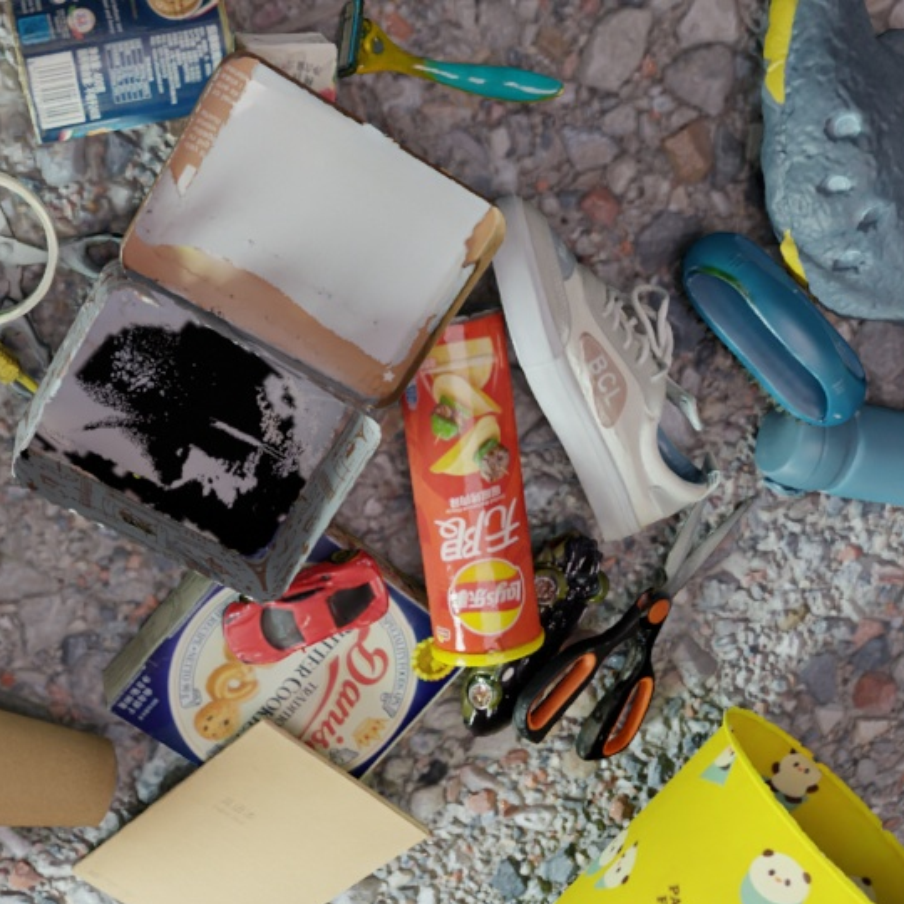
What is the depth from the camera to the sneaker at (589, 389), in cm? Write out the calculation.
Edges: (523, 200), (608, 540)
Real size across the line of sight ≈ 21.2 cm
Apparent size = sqrt((608 - 523)^2 + (540 - 200)^2) = 350 px
Focal length ≈ 1540 px
Depth = focal length * real size / apparent size = 1540 * 21.2 / 350 = 93.3 cm
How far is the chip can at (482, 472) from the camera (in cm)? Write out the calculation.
Edges: (462, 319), (480, 666)
Real size across the line of sight ≈ 21.3 cm
Apparent size = sqrt((480 - 462)^2 + (666 - 319)^2) = 347 px
Depth = focal length * real size / apparent size = 1540 * 21.3 / 347 = 94.5 cm
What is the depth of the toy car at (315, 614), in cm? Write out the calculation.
Edges: (226, 647), (381, 575)
Real size across the line of sight ≈ 10.7 cm
Apparent size = sqrt((381 - 226)^2 + (647 - 575)^2) = 171 px
Depth = focal length * real size / apparent size = 1540 * 10.7 / 171 = 96.4 cm
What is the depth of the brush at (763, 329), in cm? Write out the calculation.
Edges: (694, 240), (853, 417)
Real size across the line of sight ≈ 14.4 cm
Apparent size = sqrt((853 - 694)^2 + (417 - 240)^2) = 238 px
Depth = focal length * real size / apparent size = 1540 * 14.4 / 238 = 93.2 cm
